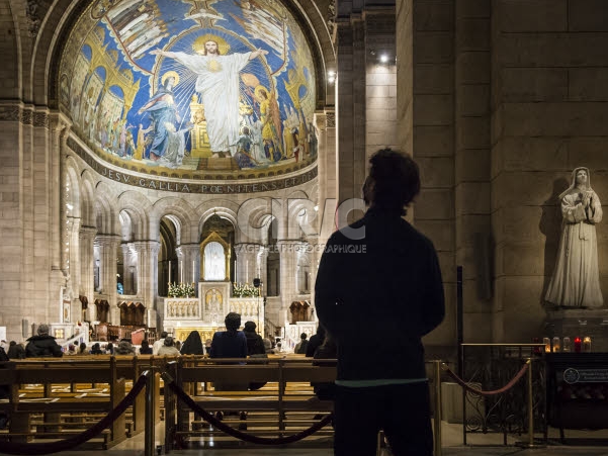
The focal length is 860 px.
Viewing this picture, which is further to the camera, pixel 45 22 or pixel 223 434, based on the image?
pixel 45 22

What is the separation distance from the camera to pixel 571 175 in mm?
10703

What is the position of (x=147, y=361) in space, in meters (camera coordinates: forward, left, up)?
(11.59, 2.12, -1.81)

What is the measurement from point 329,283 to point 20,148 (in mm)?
30812

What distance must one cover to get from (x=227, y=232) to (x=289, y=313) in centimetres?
832

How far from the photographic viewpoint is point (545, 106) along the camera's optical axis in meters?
10.8

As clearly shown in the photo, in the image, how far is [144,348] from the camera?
75.8ft

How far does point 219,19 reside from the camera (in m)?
40.6

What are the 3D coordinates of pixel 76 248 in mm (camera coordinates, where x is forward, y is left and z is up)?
(38192, 10163, -903)

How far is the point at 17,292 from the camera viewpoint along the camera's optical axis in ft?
104

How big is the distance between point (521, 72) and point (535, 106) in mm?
474

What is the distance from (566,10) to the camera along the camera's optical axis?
35.7 ft

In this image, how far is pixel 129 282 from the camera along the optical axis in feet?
159

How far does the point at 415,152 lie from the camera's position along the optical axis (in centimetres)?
1190

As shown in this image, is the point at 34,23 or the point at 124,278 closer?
the point at 34,23

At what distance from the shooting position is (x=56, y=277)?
1314 inches

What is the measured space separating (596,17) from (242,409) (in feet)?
21.9

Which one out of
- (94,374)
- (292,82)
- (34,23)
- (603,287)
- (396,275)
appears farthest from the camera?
(292,82)

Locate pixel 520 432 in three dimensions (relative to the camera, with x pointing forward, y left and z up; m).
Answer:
(9.08, -2.29, -2.16)

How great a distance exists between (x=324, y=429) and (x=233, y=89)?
36024mm

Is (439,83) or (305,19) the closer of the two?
(439,83)

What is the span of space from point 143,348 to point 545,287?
14675 mm

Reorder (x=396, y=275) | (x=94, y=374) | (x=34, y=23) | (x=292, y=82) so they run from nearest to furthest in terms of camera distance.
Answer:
(x=396, y=275) → (x=94, y=374) → (x=34, y=23) → (x=292, y=82)
